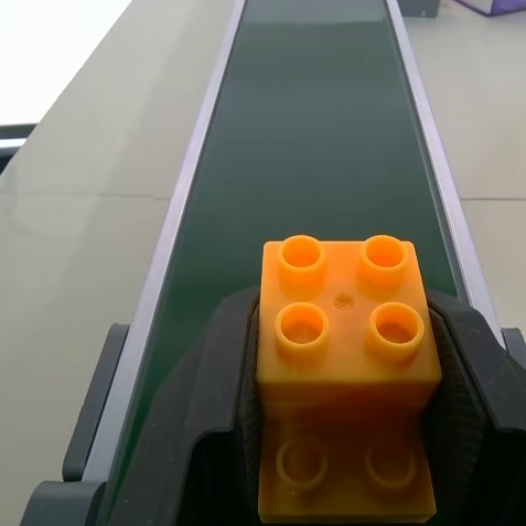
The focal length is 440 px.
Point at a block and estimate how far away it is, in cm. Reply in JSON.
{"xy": [344, 372], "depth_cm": 7.1}
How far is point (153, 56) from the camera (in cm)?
36.8
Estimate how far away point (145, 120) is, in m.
0.306
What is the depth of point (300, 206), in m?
0.137
